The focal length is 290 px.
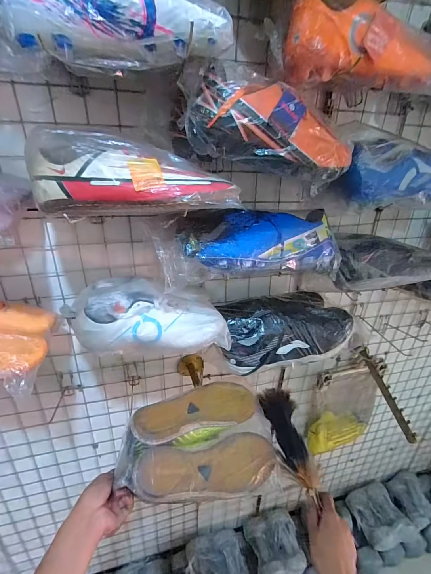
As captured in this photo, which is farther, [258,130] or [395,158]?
[395,158]

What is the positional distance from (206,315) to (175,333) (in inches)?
2.66

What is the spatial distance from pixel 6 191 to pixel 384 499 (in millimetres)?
1716

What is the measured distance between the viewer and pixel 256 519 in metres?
1.160

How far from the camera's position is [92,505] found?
398 millimetres

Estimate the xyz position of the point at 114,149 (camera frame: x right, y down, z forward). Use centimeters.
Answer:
(-13.5, -18.4, 38.2)

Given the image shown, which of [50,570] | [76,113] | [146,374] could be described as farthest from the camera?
[146,374]

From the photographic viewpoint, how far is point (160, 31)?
32.1 centimetres

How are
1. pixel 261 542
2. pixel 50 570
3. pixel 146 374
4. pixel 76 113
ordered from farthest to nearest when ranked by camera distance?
1. pixel 261 542
2. pixel 146 374
3. pixel 76 113
4. pixel 50 570

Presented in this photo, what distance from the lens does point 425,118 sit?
0.624 metres

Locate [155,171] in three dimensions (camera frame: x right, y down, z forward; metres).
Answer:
(-0.078, -0.152, 0.377)

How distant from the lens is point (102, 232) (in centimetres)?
55.8

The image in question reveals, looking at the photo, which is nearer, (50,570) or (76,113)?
(50,570)

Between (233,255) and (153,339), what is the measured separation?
0.188 m

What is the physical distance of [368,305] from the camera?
840 millimetres

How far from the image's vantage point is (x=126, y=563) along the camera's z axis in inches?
41.90

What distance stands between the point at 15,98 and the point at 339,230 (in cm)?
68.2

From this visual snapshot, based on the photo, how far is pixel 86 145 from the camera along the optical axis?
368 millimetres

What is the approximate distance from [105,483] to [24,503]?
0.634m

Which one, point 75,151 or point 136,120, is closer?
point 75,151

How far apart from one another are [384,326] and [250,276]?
20.00 inches

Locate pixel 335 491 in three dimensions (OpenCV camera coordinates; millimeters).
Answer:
(527, 897, 1256)

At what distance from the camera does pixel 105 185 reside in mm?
363
